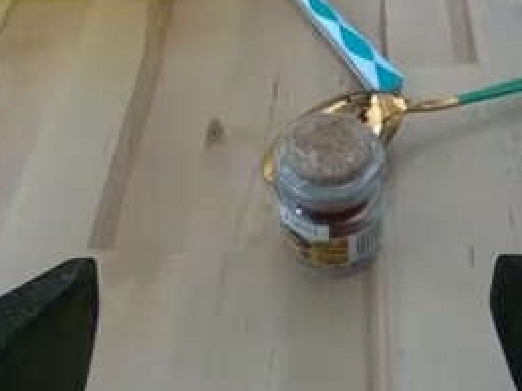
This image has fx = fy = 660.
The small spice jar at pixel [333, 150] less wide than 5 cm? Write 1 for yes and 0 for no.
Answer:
1
